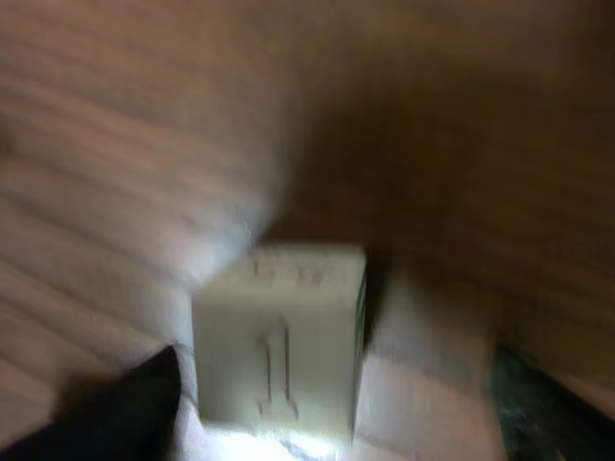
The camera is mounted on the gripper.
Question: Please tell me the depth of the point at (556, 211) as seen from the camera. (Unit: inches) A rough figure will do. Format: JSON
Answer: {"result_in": 4}

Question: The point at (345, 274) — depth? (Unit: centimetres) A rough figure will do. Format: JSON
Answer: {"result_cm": 9}

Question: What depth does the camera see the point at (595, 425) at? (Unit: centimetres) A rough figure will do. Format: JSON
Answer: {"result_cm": 6}

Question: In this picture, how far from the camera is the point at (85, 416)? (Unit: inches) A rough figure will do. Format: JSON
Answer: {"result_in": 3}

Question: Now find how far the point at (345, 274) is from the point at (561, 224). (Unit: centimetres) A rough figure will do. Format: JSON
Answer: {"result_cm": 5}

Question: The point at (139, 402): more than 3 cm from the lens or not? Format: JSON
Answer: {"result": true}

